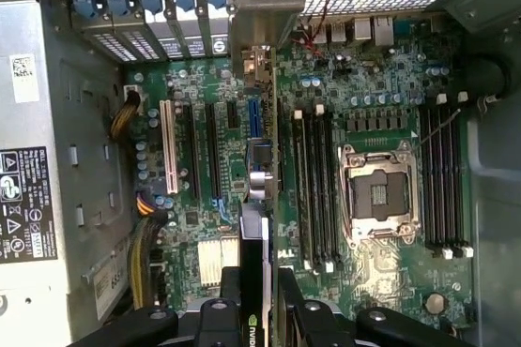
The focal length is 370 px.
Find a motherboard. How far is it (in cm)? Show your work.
Location: (372, 219)
Opposite edges: (135, 189), (468, 173)
Size in pixels = √((468 − 135)² + (189 − 173)²) = 333 px
Physical size ≈ 32.0 cm
Depth = focal length × physical size ÷ size in pixels = 370 × 32.0 ÷ 333 = 35.6 cm
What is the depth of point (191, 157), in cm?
34.9
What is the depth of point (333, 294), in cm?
36.3
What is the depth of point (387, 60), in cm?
34.9
